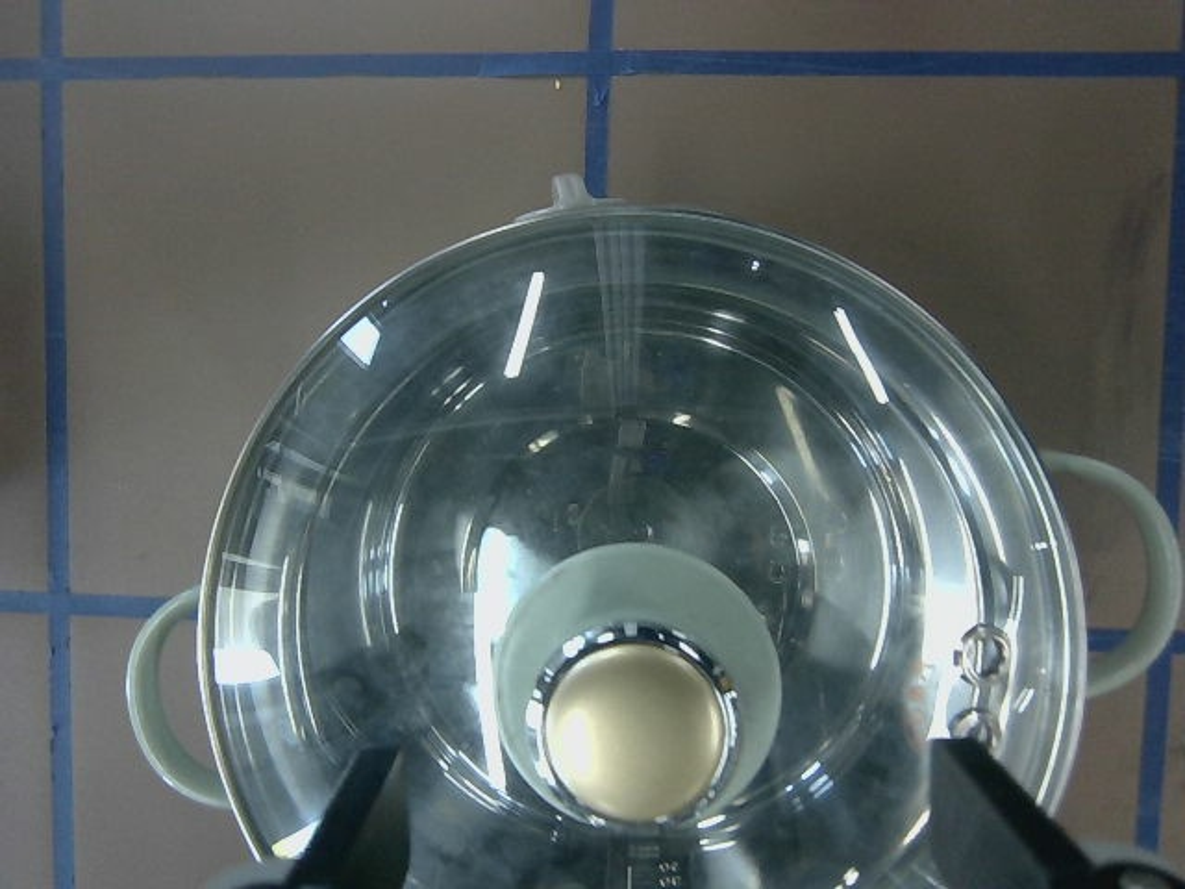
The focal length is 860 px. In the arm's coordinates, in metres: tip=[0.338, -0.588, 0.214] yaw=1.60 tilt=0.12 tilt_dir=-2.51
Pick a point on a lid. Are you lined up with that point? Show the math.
Lid: pixel (623, 630)
Where the gripper would land: (661, 750)
Offset right in the image: about -0.007 m
Offset up in the image: about 0.021 m
Image right, in the arm's axes = (cos(yaw), sin(yaw)) = (cos(1.60), sin(1.60)) = (-0.029, 1.000)
Image up, in the arm's axes = (-sin(yaw), cos(yaw)) = (-1.000, -0.029)
Move = offset right * image right + offset up * image up = -0.007 * (-0.029, 1.000) + 0.021 * (-1.000, -0.029) = (-0.021, -0.008) m
New position = tip + move = (0.338, -0.588) + (-0.021, -0.008) = (0.317, -0.596) m
Length of the move = sqrt((-0.021)^2 + (-0.008)^2) = 0.022 m
Lined up (within 0.02 m)? 0.022 >= 0.02, so no
